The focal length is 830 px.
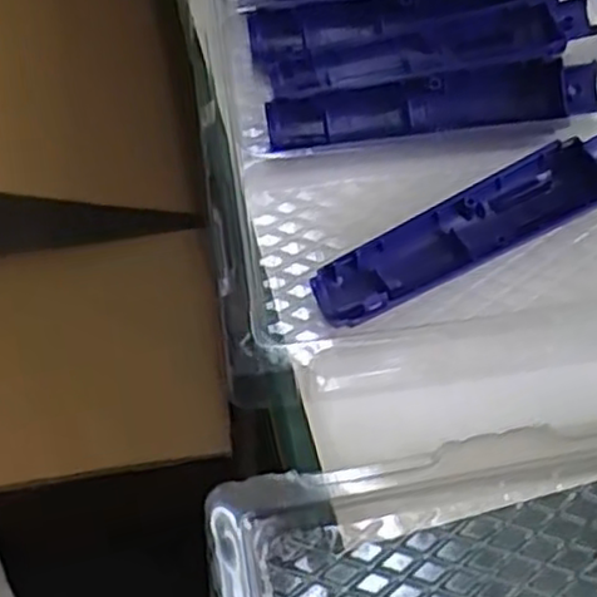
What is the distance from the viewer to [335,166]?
0.418m

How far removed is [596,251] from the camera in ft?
1.280

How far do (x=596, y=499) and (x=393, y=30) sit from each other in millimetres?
260

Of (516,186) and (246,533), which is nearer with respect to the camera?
(246,533)

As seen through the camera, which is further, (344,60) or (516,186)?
(344,60)

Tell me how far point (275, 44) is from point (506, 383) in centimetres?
22.1

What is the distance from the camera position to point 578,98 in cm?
42.3

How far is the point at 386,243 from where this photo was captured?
1.245 ft

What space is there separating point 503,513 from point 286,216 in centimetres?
17.0

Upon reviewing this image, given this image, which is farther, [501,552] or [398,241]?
[398,241]

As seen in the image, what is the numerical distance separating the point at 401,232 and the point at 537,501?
131mm

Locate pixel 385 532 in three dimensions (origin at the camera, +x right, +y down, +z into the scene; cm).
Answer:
(3.4, 9.1, 32.3)

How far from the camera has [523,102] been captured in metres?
0.421

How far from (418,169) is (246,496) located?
0.191 metres

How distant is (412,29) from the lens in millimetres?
442

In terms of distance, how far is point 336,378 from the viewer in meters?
0.354

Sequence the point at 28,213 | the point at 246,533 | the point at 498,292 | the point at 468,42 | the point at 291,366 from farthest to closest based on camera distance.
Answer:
the point at 28,213, the point at 468,42, the point at 498,292, the point at 291,366, the point at 246,533

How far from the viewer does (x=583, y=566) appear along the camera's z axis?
314 mm

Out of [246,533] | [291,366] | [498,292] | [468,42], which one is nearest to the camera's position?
[246,533]

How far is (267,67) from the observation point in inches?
17.46

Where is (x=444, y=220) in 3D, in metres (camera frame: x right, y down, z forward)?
(0.068, -0.036, 0.385)

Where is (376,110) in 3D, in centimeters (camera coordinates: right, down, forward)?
(4.0, -9.6, 42.7)

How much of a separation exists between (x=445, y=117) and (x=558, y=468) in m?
0.193
